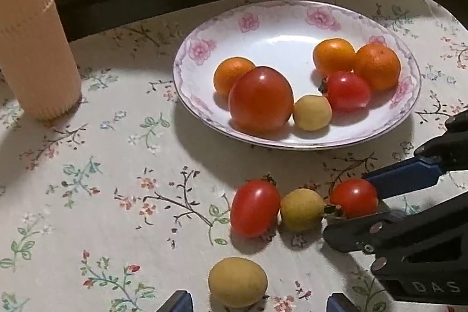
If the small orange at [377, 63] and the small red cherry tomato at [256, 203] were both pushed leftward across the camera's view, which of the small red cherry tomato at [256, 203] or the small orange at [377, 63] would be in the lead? The small red cherry tomato.
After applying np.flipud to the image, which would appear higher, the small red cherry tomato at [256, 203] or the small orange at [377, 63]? The small red cherry tomato.
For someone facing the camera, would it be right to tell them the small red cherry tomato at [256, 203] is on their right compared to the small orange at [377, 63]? Yes.
